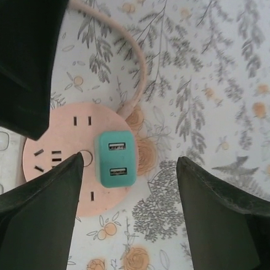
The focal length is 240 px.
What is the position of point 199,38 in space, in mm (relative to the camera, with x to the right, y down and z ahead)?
(75, -114, 283)

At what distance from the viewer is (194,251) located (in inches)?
4.26

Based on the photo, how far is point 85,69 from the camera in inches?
9.72

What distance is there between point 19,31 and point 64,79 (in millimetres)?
144

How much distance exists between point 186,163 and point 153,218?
14.5cm

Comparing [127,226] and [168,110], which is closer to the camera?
[127,226]

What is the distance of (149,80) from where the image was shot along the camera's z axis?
0.263 m

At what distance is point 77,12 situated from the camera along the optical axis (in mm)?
249

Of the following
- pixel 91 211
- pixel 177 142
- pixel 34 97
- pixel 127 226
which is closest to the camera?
pixel 34 97

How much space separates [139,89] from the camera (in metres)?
0.258

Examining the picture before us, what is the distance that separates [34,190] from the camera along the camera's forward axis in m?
0.088

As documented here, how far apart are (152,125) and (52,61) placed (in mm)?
155

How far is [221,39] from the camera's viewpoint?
29.0cm

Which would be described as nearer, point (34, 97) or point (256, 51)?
point (34, 97)

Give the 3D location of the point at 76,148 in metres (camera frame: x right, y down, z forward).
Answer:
(-0.051, 0.011, 0.211)

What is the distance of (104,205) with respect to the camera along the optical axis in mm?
214

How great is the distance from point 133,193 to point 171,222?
0.170 ft

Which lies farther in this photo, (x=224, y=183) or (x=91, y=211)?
(x=91, y=211)

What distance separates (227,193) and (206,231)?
17 mm

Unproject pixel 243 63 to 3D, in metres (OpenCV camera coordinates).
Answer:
(0.134, -0.088, 0.296)

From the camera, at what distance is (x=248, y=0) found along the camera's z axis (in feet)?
0.999

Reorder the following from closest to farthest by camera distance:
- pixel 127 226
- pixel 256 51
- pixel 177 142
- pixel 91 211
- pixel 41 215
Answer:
1. pixel 41 215
2. pixel 91 211
3. pixel 127 226
4. pixel 177 142
5. pixel 256 51

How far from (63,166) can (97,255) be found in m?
0.155
